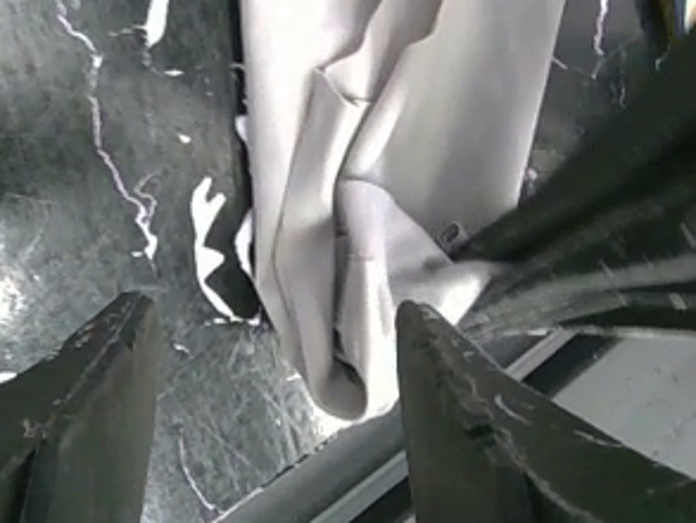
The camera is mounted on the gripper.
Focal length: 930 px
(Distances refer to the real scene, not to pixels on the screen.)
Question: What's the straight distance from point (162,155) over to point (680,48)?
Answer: Point (162,155) and point (680,48) are 103 mm apart.

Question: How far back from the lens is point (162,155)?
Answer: Point (162,155) appears at a camera distance of 188 mm.

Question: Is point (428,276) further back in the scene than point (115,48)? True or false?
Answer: true

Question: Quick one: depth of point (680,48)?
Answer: Point (680,48) has a depth from the camera of 175 mm.

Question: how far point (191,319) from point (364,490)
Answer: The distance of point (191,319) from point (364,490) is about 94 mm.

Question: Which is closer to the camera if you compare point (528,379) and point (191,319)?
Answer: Of point (191,319) and point (528,379), the one nearer the lens is point (191,319).

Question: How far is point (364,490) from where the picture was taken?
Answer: Point (364,490) has a depth from the camera of 273 mm.

